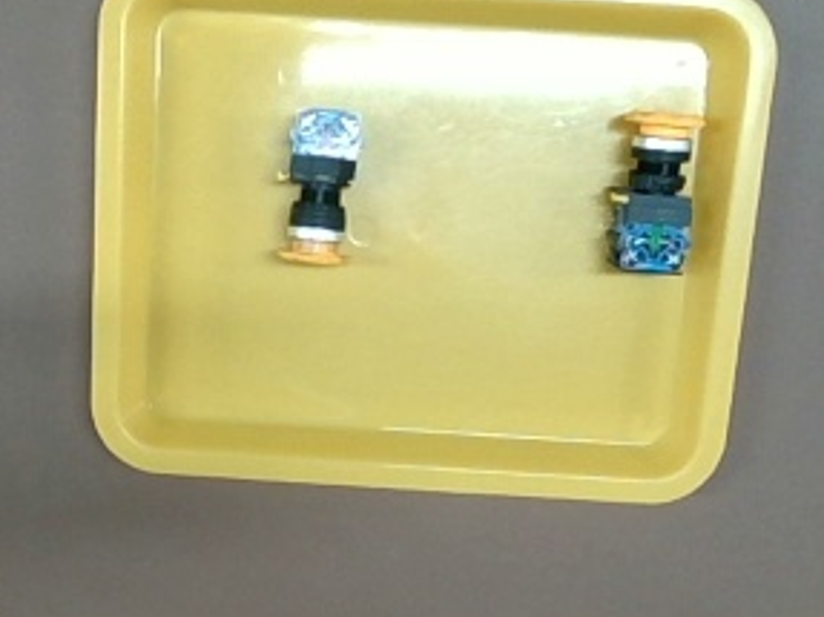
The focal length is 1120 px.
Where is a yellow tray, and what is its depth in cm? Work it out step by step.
Pixel: (478, 357)
Edges: (96, 208), (749, 247)
Apparent size = √((749 − 96)² + (247 − 208)²) = 654 px
Actual size ≈ 33.2 cm
Distance = focal length × actual size / apparent size = 1120 × 33.2 / 654 = 56.9 cm
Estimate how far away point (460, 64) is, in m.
0.572
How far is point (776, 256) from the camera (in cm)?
58.3
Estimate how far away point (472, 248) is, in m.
0.590
